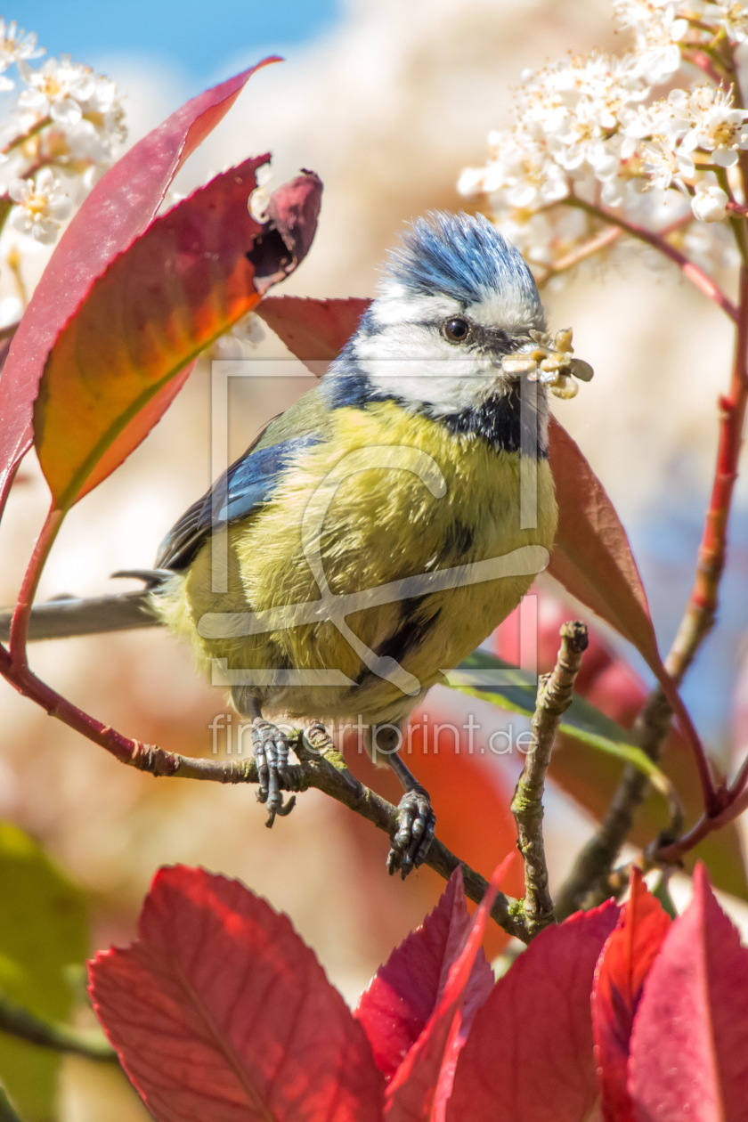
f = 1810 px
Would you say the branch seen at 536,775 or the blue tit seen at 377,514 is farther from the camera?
The blue tit
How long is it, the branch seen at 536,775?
3.9 cm
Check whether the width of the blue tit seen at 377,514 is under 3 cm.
No
